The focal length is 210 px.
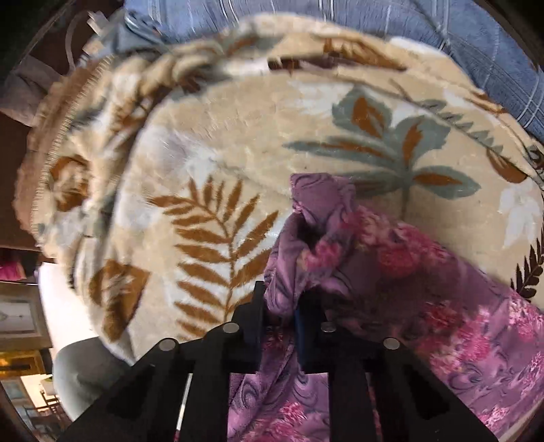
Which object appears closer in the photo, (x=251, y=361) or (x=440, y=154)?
(x=251, y=361)

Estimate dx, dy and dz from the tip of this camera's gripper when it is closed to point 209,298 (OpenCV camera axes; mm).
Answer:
(-56, 19, 33)

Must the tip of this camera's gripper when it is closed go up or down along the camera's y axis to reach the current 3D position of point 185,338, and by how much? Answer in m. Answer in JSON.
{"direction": "down", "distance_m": 0.061}

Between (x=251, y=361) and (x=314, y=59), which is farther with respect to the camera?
(x=314, y=59)

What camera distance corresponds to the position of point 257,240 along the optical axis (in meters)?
0.159

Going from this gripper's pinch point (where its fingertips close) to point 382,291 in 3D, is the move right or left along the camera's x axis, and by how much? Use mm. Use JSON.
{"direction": "right", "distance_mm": 65}

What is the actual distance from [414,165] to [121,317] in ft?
1.102

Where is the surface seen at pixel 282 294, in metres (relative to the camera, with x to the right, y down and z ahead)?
(0.003, 0.028, 0.091)

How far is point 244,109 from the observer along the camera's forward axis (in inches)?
6.66

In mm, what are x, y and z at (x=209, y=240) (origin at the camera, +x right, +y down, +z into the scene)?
(-54, 7, 168)

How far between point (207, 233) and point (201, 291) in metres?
0.050

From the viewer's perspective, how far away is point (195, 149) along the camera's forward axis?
173 mm

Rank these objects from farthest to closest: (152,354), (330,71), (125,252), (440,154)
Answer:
(125,252) → (330,71) → (440,154) → (152,354)

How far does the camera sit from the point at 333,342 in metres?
0.068

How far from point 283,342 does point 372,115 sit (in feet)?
0.608

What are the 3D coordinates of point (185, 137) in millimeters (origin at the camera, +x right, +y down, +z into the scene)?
(-85, -90, 172)

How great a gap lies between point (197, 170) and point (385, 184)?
0.524 feet

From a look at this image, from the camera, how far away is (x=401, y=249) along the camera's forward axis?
4.60 inches

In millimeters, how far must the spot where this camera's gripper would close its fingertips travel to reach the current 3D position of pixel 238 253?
48

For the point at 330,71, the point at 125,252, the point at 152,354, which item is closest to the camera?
the point at 152,354

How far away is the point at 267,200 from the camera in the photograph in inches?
6.33

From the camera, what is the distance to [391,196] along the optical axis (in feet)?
0.458

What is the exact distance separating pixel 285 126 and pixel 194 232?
12.0 centimetres

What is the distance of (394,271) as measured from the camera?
11.4cm

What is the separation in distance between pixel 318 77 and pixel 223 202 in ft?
0.505

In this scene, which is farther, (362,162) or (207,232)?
(207,232)

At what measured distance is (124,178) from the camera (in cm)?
18.4
